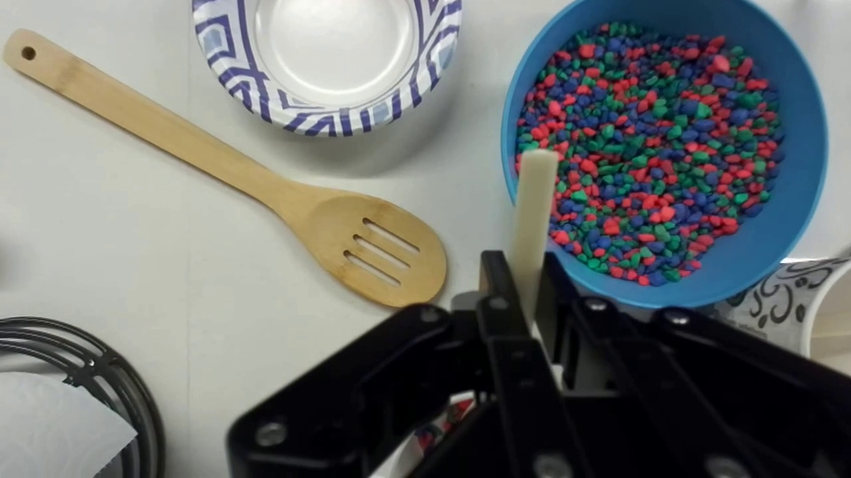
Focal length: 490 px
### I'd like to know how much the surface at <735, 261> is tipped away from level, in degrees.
64°

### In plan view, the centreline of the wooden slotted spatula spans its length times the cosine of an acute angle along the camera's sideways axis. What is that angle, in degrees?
31°

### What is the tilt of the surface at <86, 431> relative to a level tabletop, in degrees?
86°

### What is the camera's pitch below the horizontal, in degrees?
87°

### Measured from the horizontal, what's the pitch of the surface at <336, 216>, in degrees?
6°

